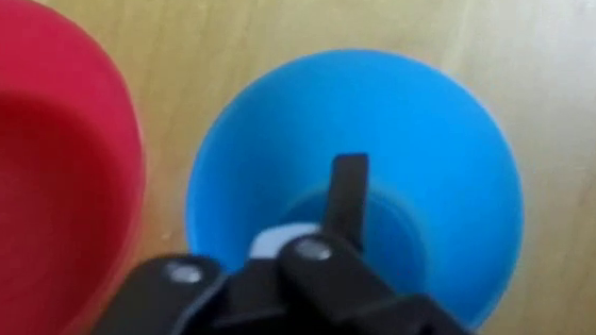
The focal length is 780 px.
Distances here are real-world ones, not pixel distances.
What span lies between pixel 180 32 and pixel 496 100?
115 millimetres

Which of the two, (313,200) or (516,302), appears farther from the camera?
(516,302)

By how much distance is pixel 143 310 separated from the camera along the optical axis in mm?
109

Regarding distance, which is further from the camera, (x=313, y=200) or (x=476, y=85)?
(x=476, y=85)

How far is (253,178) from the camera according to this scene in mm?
192

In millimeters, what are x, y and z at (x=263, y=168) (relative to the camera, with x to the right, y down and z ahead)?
(-8, 0, 192)

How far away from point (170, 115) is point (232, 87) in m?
0.023

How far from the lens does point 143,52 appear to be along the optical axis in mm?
280

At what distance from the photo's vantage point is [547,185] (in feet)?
0.855

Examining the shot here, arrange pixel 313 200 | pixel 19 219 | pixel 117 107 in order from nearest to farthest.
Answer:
pixel 313 200 < pixel 117 107 < pixel 19 219

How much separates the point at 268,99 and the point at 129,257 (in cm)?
9.8

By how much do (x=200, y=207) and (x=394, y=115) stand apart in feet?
0.171

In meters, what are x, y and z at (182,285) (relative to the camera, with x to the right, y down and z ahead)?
(-0.016, 0.016, 0.113)

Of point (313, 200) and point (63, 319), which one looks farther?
point (63, 319)

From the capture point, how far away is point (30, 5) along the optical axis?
0.774ft

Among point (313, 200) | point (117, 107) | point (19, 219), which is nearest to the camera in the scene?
point (313, 200)

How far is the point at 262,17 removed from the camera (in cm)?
28.2

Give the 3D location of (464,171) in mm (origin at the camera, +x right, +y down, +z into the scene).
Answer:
(41, 1, 189)

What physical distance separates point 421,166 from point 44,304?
5.18 inches

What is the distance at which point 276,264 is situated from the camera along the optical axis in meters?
0.121

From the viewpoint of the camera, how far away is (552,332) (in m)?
0.248

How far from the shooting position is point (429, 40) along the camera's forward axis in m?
0.277

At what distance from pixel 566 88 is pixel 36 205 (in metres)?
0.184
